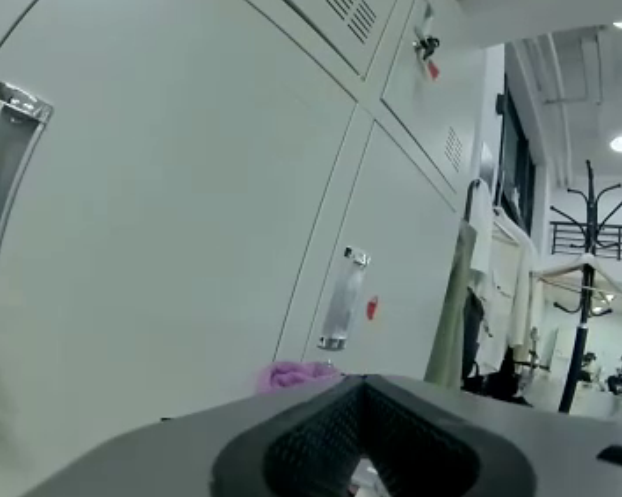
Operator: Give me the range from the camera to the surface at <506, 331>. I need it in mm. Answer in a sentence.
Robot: From the lens, the surface at <506, 331> is about 962mm away.
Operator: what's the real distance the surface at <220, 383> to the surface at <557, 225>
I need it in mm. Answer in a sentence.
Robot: The surface at <220, 383> and the surface at <557, 225> sit about 6840mm from each other.
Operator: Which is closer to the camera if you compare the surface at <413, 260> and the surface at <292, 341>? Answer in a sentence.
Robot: Of the surface at <413, 260> and the surface at <292, 341>, the lower depth value goes to the surface at <292, 341>.
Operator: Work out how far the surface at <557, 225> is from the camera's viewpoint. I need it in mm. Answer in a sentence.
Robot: From the look of it, the surface at <557, 225> is 4304mm from the camera.
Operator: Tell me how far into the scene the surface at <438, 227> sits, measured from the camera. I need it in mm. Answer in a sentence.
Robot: The depth of the surface at <438, 227> is 402mm.
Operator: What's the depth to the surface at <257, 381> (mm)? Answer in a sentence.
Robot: Seen from the camera, the surface at <257, 381> lies at a depth of 218mm.
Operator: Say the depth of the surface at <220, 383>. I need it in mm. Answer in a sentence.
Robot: From the viewpoint of this photo, the surface at <220, 383> is 198mm away.
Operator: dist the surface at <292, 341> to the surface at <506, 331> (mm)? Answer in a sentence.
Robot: distance from the surface at <292, 341> to the surface at <506, 331> is roughly 1180mm
